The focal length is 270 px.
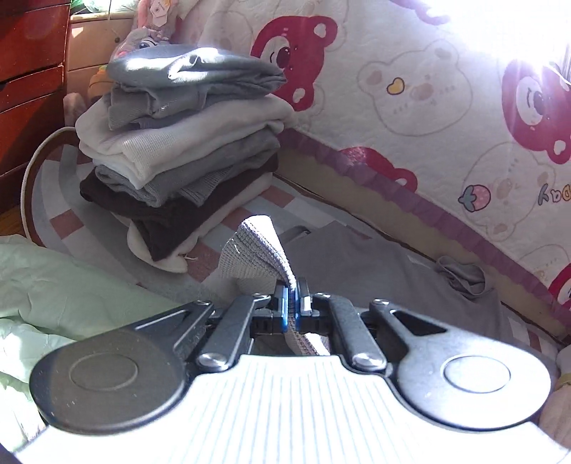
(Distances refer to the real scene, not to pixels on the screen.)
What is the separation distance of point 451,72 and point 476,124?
0.12 metres

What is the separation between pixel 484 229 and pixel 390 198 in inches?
9.65

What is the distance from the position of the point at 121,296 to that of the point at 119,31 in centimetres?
75.6

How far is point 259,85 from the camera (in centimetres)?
36.1

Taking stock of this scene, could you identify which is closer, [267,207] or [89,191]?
[89,191]

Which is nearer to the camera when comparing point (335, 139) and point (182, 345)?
point (182, 345)

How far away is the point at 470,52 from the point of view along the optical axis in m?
0.37

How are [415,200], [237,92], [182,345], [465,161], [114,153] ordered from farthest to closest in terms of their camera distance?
[415,200], [465,161], [237,92], [114,153], [182,345]

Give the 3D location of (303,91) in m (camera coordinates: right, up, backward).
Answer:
(0.034, 0.297, -0.557)

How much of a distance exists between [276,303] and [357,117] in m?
0.52

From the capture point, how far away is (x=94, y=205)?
418mm

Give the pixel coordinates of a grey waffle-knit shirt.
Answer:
(375,264)

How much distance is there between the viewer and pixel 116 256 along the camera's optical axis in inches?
14.12

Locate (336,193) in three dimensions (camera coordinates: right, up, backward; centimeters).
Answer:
(11.7, 6.8, -63.7)

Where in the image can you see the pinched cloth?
(257,257)

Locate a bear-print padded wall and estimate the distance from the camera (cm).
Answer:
[428,107], 45.7 cm

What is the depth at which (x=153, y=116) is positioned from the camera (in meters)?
0.27

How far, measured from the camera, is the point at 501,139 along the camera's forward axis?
1.328ft

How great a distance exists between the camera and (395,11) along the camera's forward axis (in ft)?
1.33

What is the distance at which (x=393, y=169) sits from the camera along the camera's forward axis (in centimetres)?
54.6
